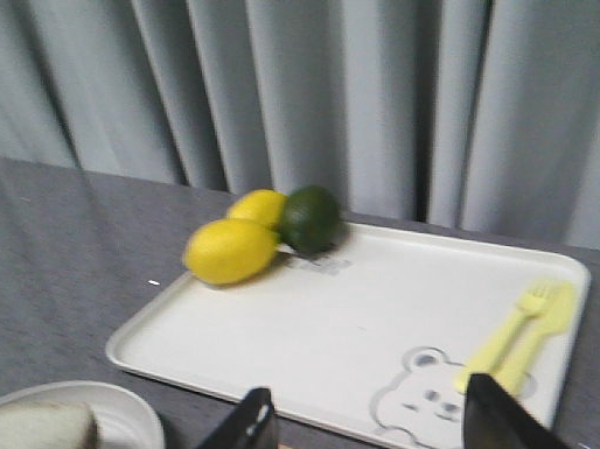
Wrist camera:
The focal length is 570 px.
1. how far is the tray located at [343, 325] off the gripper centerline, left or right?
0.9 inches to the left
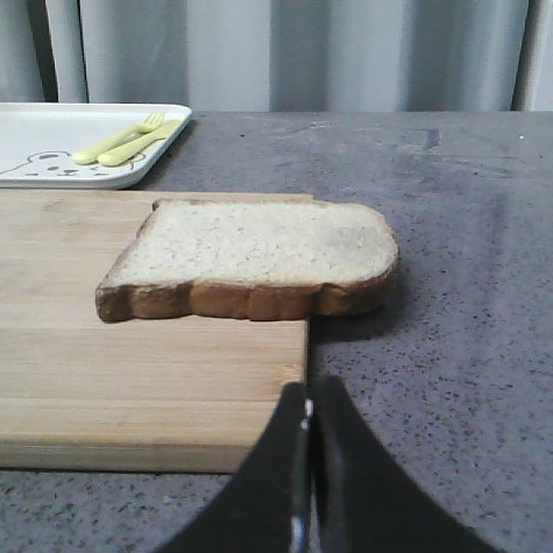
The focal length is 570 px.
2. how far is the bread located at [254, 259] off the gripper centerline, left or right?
1.2 inches to the left
